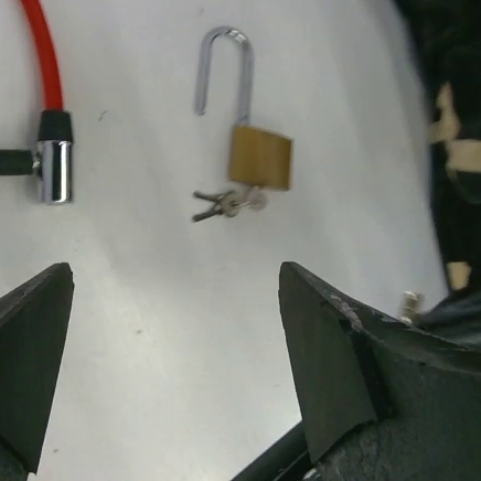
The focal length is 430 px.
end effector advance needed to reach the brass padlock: 18.1 centimetres
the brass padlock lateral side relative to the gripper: right
